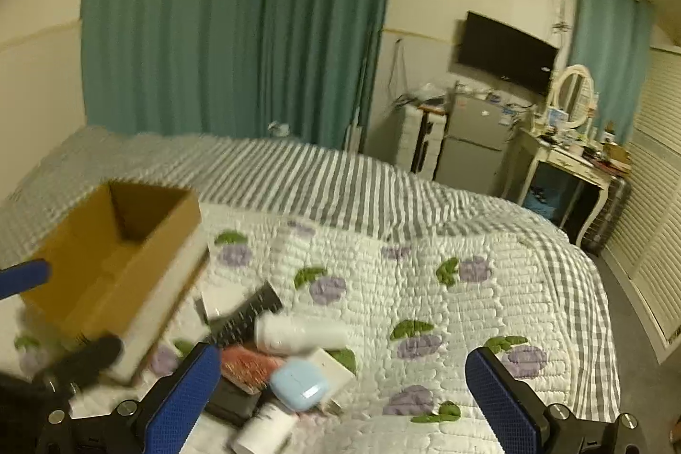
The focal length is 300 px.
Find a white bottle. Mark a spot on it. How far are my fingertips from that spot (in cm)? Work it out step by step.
Where the fingertips would meet: at (346, 342), depth ≈ 12.9 cm
White bottle: at (281, 335), depth ≈ 30.7 cm
Forward = object depth - fingertip depth = 30.7 - 12.9 = 17.8 cm
Right of the fingertips ≈ -6.8 cm
Down from the fingertips ≈ 4.4 cm
Straight-line distance = sqrt(forward^2 + right^2 + down^2) = sqrt(17.8^2 + (-6.8)^2 + 4.4^2) = 19.6 cm
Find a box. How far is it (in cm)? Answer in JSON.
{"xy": [124, 255], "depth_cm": 37.4}
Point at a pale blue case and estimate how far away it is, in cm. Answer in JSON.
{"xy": [300, 385], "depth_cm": 25.9}
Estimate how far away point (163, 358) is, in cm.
28.6
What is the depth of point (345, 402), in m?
0.288
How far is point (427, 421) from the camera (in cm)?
21.6
